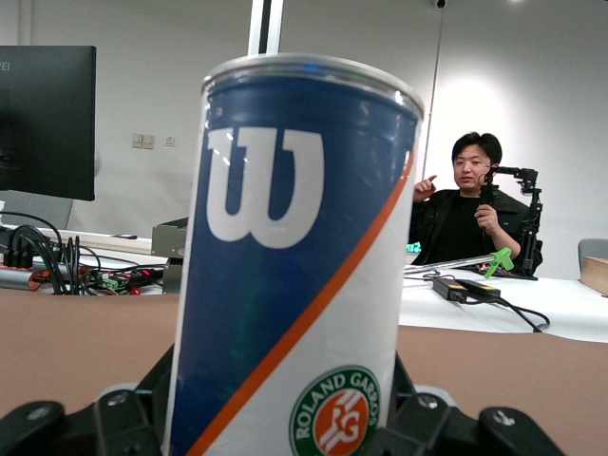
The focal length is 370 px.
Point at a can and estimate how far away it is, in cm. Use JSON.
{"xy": [298, 222], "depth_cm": 9.5}
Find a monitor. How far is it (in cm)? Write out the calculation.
Position in the image: (47, 81)
Edges: (47, 46), (47, 195)
Apparent size = 195 − 46 = 149 px
Physical size ≈ 30.8 cm
Depth = focal length × physical size / apparent size = 370 × 30.8 / 149 = 76.5 cm
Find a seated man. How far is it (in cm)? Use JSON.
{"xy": [454, 227], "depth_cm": 153.1}
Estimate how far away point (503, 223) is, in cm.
140.3
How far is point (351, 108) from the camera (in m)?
0.095
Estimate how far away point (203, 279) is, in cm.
10.1
